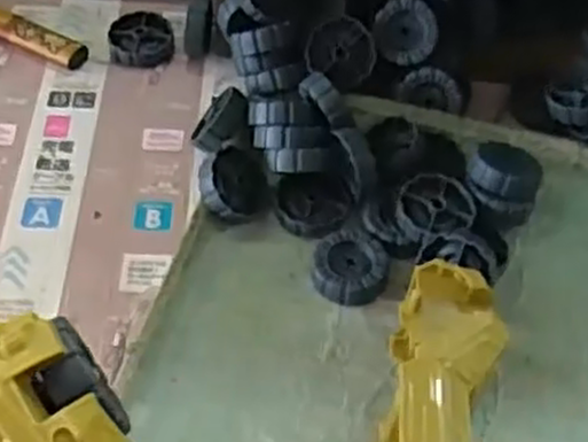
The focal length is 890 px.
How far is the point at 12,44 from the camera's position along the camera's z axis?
0.557 meters

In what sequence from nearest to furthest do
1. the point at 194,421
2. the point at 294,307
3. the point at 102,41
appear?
the point at 194,421 → the point at 294,307 → the point at 102,41

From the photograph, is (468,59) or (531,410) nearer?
(531,410)

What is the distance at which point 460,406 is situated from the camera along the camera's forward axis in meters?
0.353

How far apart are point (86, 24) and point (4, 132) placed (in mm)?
99

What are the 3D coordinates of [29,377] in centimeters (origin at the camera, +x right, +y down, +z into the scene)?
(-6.5, 3.8, 22.1)

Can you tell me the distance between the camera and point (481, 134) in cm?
49.8

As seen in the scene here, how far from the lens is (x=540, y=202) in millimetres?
480

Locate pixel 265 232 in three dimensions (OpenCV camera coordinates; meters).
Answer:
(-0.015, 0.006, 0.465)

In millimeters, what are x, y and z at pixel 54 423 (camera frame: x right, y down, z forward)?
(-57, 48, 214)

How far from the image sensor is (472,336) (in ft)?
1.217

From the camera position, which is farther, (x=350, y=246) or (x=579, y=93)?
(x=579, y=93)

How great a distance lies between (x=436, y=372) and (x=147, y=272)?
0.174 metres

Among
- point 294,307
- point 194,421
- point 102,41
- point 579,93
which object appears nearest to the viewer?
point 194,421

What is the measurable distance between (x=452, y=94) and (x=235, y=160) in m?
0.134

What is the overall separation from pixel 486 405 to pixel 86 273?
211 mm

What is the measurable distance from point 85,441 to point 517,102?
15.80 inches

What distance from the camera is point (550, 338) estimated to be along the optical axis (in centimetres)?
43.0

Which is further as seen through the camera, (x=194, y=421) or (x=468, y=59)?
(x=468, y=59)

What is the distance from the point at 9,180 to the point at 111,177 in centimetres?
5.6

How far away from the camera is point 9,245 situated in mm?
473

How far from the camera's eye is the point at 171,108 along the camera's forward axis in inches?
20.93

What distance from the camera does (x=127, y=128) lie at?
1.714 ft
